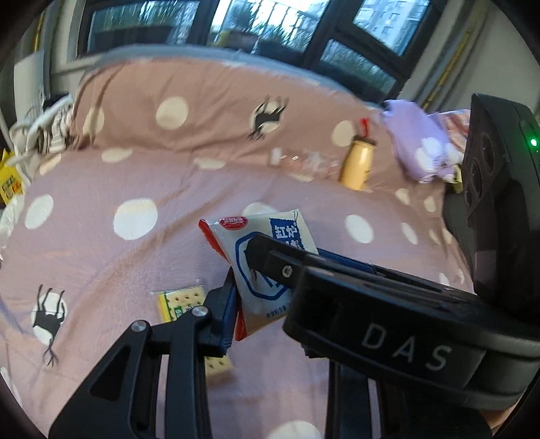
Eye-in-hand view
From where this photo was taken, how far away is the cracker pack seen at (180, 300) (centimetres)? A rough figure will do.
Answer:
About 19 centimetres
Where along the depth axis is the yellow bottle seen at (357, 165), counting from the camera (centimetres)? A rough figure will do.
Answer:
About 47 centimetres
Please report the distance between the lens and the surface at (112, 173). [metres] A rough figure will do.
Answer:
About 0.27 metres
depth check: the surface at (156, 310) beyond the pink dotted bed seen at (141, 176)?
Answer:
No
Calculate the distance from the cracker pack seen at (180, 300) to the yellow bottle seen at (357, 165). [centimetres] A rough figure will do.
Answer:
About 47 centimetres
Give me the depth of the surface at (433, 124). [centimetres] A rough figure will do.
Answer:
About 50 centimetres
